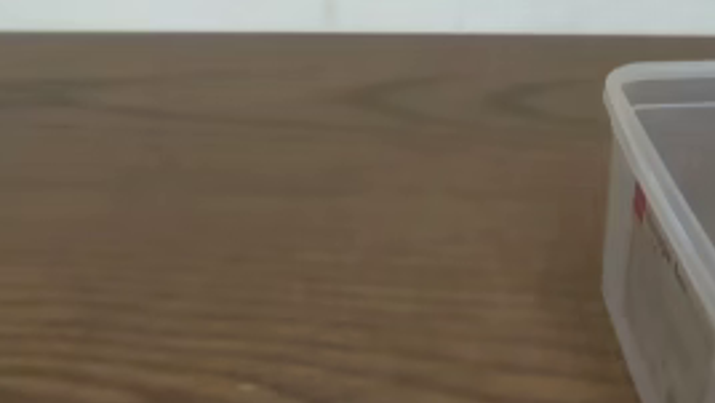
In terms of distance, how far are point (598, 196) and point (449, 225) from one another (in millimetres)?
80

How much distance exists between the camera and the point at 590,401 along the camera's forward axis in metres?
0.32

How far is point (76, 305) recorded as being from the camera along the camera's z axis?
370 millimetres

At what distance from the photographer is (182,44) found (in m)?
0.59

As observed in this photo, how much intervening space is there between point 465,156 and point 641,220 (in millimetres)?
186

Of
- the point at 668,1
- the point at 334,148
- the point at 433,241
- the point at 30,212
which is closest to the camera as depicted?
the point at 433,241

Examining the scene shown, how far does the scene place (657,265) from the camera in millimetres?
273

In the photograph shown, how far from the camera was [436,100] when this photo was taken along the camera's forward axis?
1.704 ft

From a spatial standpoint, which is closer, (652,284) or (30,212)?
(652,284)

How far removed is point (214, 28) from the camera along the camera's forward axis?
608 millimetres

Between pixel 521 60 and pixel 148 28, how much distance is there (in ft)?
0.85

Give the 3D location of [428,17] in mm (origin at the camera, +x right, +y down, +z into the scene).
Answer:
(48, -126, 592)

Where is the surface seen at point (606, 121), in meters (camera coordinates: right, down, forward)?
(0.142, -0.046, 0.493)

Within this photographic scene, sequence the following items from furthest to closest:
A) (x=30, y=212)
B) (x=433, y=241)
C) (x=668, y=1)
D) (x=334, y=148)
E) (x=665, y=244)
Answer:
(x=668, y=1)
(x=334, y=148)
(x=30, y=212)
(x=433, y=241)
(x=665, y=244)

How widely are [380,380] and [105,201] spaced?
0.609 feet

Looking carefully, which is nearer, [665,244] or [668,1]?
[665,244]

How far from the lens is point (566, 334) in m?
0.35

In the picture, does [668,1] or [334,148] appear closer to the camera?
[334,148]

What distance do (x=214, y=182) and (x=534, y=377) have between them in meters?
0.20

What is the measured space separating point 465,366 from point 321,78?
26.3cm

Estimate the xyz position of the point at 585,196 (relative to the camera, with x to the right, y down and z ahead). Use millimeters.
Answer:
(114, -3, 431)

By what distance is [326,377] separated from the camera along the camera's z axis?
0.33 meters

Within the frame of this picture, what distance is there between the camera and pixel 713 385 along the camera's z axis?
235mm
